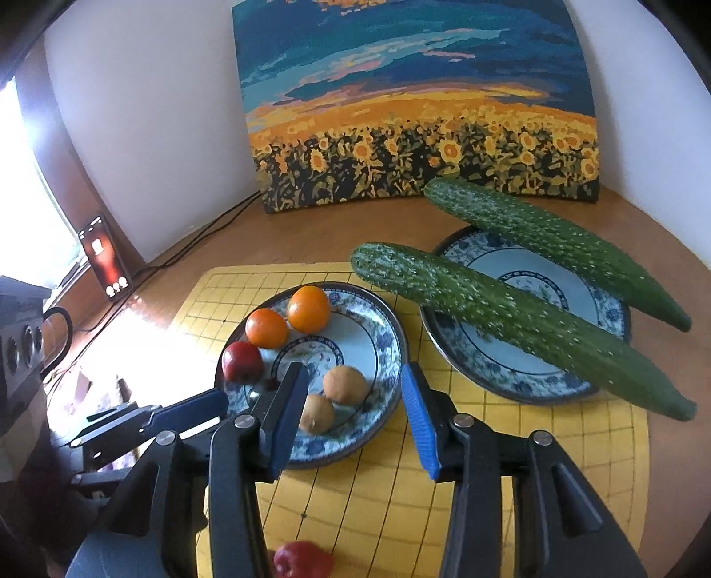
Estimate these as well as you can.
Along the image's vertical axis, the red apple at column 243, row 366 is displaced from the sunflower painting in this direction: down.
To place the red apple at the phone, the robot would have to move it horizontally to the left in the image.
Measured along the camera's axes, the move that sends the red apple at column 243, row 366 to where the orange at column 309, row 307 is comes to 2 in right, 2 in up and 1 in forward.
Left/right direction to push the yellow grid board at column 371, row 508 to the red apple: left.
Camera depth of the orange at column 309, row 307 relative to the yellow grid board at column 371, row 508: farther.
